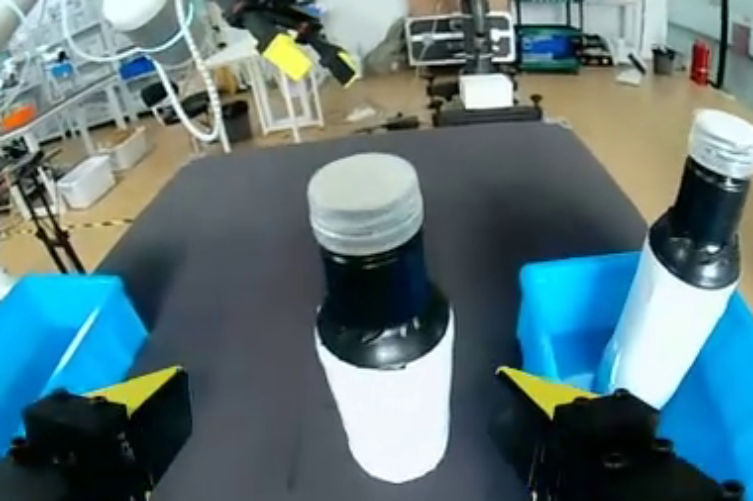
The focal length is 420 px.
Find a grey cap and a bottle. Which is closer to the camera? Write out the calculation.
Grey cap: pixel (363, 197), depth ≈ 13.9 cm
Bottle: pixel (385, 321), depth ≈ 16.0 cm
Depths: 13.9 < 16.0
Answer: grey cap
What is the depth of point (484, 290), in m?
0.365
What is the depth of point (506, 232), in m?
0.427
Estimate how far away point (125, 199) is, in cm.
248.7
